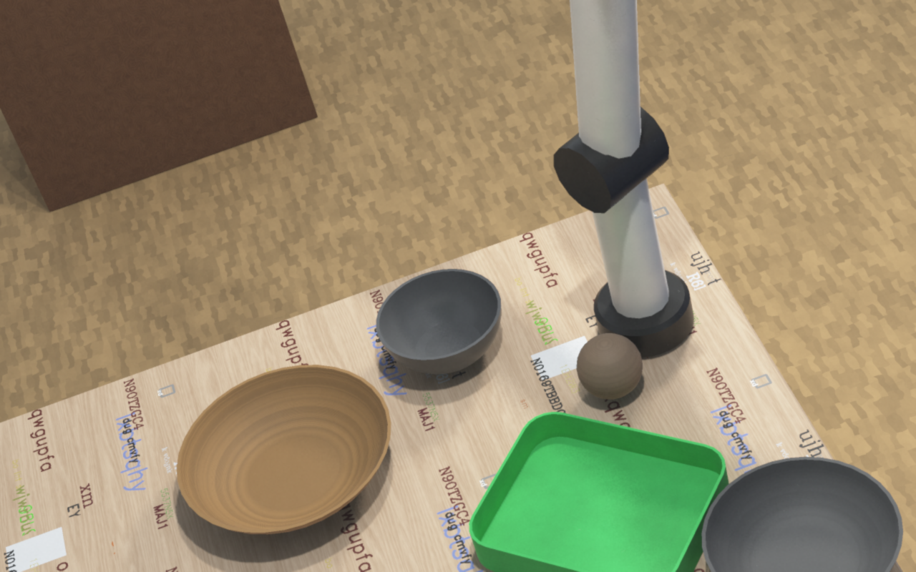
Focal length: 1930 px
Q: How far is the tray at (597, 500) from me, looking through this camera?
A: about 1.59 m
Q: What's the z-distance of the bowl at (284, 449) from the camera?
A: about 1.70 m
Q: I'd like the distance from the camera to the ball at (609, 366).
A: about 1.63 m
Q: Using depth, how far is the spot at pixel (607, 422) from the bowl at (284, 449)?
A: about 0.30 m
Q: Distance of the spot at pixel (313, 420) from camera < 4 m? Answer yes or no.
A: yes
